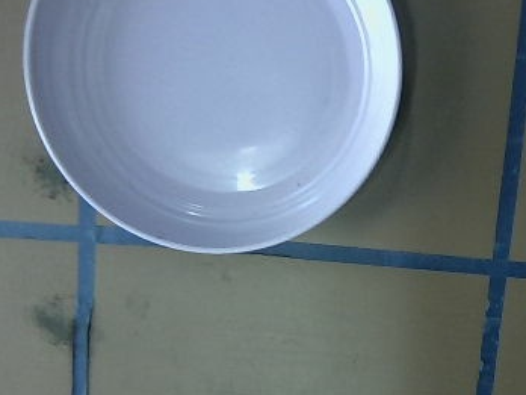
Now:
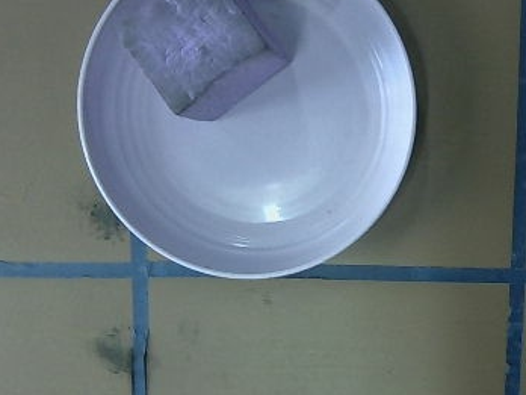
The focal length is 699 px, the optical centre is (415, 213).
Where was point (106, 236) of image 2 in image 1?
[51, 195]
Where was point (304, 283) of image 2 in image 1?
[267, 261]
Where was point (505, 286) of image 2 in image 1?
[485, 278]
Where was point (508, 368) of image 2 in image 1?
[482, 366]
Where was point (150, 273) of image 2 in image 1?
[98, 238]
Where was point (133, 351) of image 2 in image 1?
[76, 322]
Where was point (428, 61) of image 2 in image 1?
[418, 27]
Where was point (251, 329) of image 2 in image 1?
[207, 306]
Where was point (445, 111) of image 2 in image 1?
[433, 84]
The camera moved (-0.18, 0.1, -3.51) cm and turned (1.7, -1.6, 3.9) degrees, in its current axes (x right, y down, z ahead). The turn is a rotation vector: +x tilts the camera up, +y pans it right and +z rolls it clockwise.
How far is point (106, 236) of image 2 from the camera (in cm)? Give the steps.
Same point in image 1: (51, 195)
Lens distortion: small
Without the rotation = (51, 195) rotated by (-1.7, 1.6, -3.9) degrees = (76, 240)
Shift in x = 76 − 106 = -30 px
Pixels from centre = 76 − 415 = -339 px
Depth = (focal length × move right − pixels from centre × move ahead) / shift = (699 × (-0.18) − (-339) × (-3.51)) / (-30) = (-125.82 − 1189.89) / (-30) = -1315.71 / (-30) = 43.9 cm
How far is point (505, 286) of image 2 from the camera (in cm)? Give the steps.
Same point in image 1: (485, 278)
Lens distortion: small
Without the rotation = (485, 278) rotated by (-1.7, 1.6, -3.9) degrees = (510, 294)
Shift in y = 294 − 286 = 8 px, too small to triangulate
Estimated depth ≈ 44.3 cm
